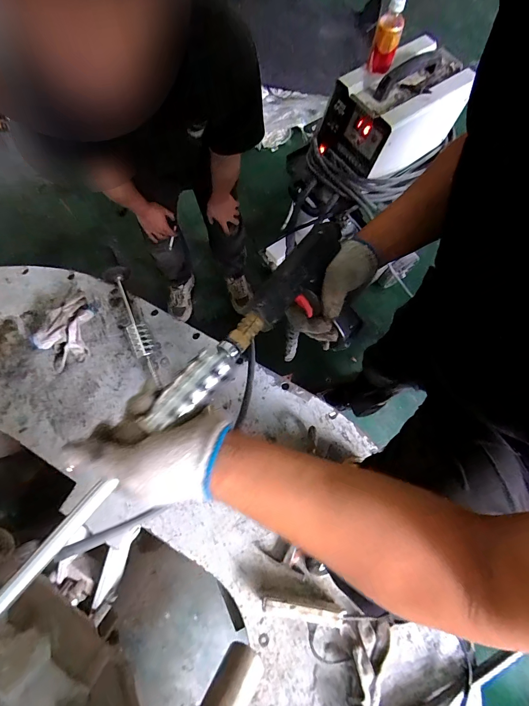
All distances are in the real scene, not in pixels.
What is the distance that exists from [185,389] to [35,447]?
762mm

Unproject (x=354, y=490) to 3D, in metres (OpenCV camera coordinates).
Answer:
(0.079, 0.120, 0.293)

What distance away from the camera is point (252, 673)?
0.471 m

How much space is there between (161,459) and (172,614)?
1272mm

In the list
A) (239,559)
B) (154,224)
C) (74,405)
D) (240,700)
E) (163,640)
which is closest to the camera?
(240,700)

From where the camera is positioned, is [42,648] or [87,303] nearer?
[42,648]

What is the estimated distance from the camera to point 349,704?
70.5 cm

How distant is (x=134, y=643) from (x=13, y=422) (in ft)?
3.072

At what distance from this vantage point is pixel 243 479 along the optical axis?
0.292 metres

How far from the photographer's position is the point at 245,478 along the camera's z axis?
29.3 centimetres

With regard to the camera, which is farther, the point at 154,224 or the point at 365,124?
the point at 154,224

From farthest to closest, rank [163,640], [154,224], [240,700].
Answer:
[163,640], [154,224], [240,700]

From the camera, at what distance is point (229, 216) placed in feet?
3.566

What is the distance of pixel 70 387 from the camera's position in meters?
0.913

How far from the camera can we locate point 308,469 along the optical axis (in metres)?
0.299

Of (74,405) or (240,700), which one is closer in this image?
(240,700)

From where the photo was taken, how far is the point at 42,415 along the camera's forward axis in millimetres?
894

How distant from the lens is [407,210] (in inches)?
17.79

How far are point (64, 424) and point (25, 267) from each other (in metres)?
0.499

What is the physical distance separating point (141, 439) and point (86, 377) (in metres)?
0.723

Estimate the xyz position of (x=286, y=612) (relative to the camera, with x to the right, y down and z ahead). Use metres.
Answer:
(0.048, 0.557, 0.720)

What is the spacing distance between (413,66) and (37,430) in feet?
4.246

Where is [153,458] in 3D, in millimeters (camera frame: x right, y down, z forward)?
(-94, 90, 283)
